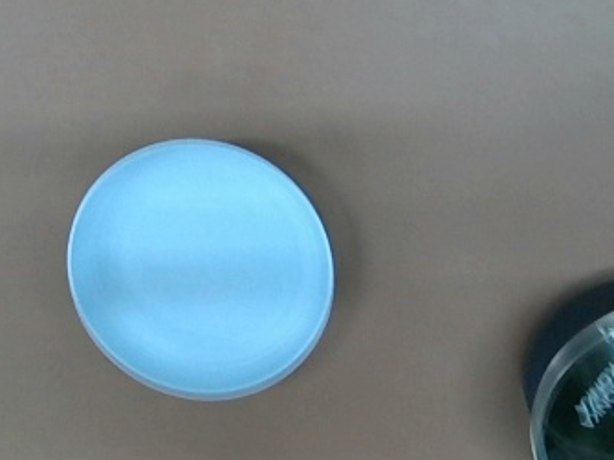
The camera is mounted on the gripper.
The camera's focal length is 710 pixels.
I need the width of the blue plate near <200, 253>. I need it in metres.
about 0.197 m
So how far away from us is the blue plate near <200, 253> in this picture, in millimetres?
about 540 mm
